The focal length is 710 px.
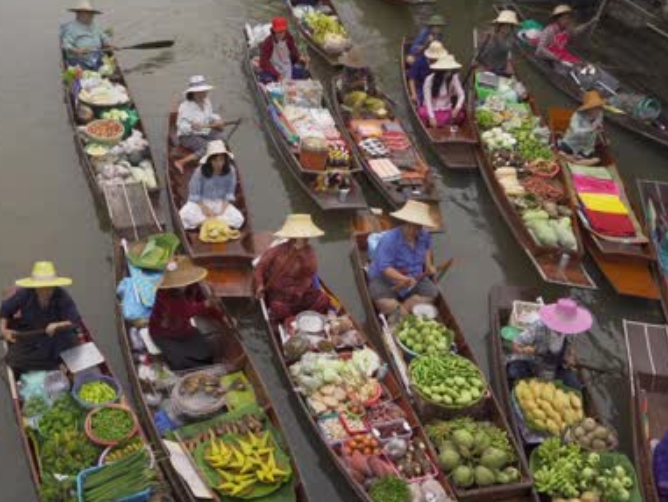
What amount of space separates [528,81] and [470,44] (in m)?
2.24

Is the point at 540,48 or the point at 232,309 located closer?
the point at 232,309

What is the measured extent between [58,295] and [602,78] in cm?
1329

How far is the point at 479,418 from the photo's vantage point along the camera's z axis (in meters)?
8.75

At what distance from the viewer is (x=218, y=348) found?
896 centimetres

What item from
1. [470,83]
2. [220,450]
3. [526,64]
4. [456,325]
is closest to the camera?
[220,450]

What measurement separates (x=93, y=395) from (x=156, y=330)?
1085mm

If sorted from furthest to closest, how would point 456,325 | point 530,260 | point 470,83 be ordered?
point 470,83 > point 530,260 > point 456,325

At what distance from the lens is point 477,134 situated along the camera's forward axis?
45.2ft

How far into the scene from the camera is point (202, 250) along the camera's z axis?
410 inches

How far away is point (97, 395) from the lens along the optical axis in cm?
803

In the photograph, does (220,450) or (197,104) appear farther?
(197,104)

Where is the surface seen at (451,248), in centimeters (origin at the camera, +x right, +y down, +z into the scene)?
(201, -4, 1254)

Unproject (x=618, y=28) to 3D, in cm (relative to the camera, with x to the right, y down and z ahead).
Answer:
(764, -599, 2005)

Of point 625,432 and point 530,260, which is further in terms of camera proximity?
point 530,260

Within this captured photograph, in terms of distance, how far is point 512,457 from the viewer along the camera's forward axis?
322 inches

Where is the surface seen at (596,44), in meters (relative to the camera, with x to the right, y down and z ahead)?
(6.82, -5.36, 19.29)

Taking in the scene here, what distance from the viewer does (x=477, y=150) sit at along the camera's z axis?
13.8 m

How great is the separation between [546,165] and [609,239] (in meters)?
2.14

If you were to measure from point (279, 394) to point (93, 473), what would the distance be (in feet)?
10.2

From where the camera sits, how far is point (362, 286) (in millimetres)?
10314

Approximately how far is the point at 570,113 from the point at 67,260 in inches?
383

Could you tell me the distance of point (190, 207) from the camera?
35.5 ft
